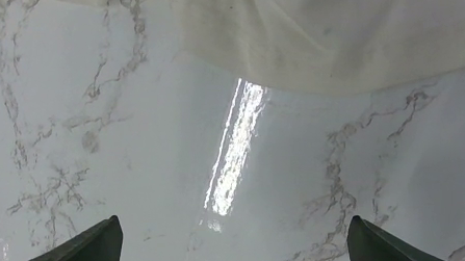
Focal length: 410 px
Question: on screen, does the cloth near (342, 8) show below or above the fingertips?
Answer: above

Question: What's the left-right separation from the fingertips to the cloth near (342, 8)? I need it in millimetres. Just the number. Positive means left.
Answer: -48

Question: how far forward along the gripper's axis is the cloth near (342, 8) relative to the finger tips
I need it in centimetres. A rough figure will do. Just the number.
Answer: 9

